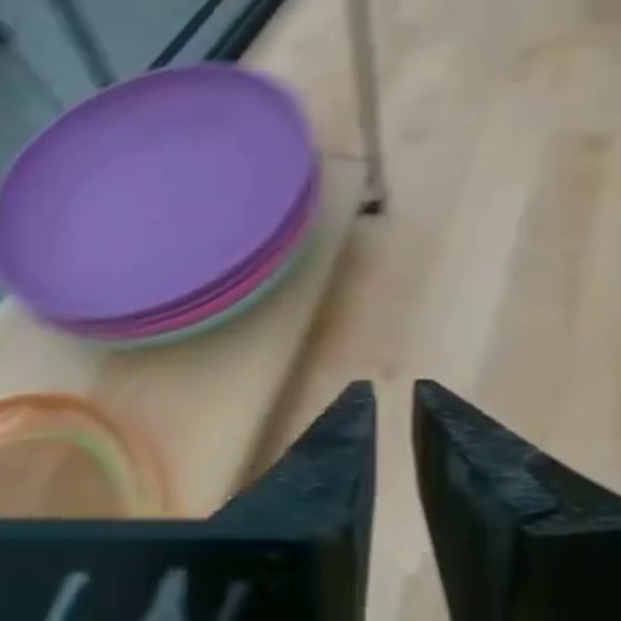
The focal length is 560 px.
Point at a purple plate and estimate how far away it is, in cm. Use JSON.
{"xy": [152, 188], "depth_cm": 33.8}
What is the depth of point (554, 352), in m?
0.330
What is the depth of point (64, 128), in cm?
34.9
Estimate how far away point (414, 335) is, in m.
0.349
